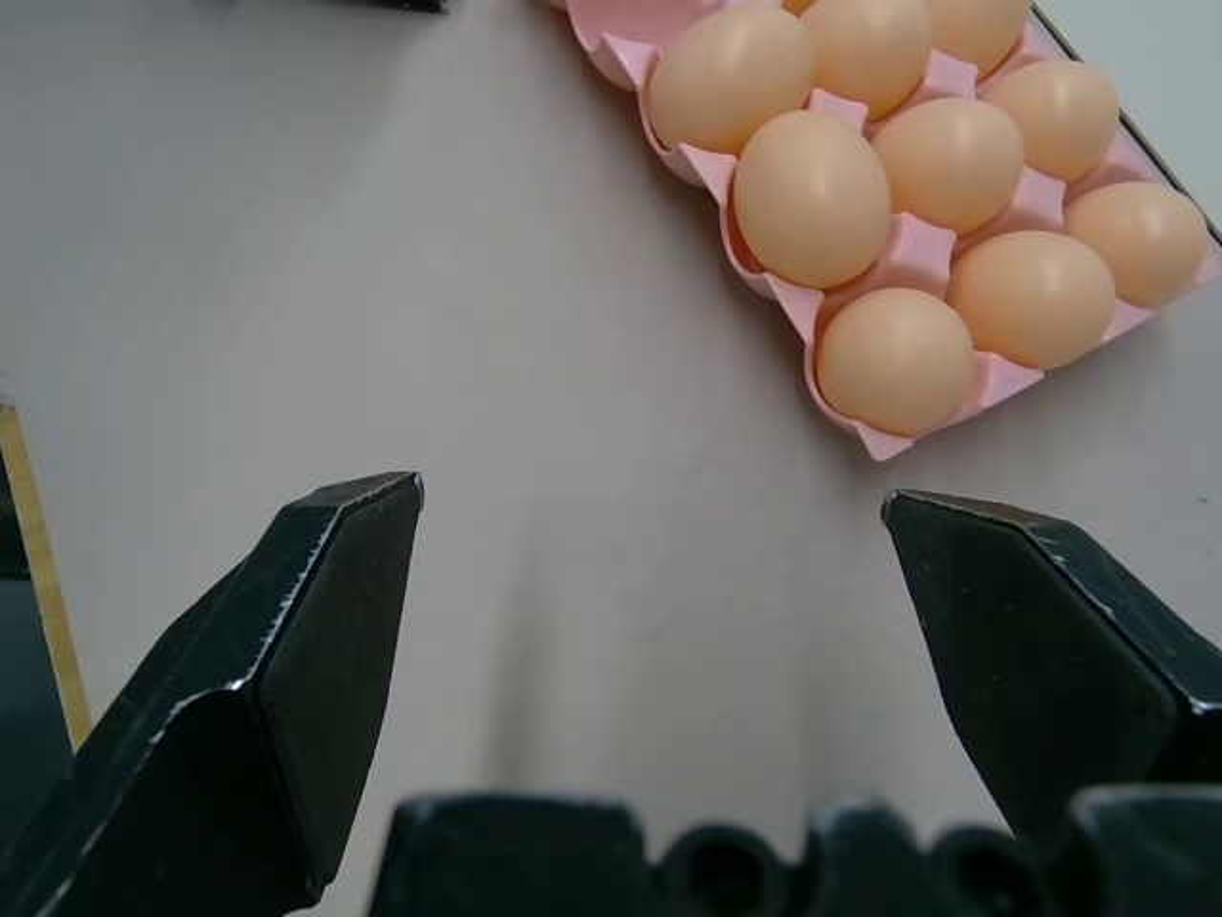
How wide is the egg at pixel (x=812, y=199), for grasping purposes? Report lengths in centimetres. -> 4.0
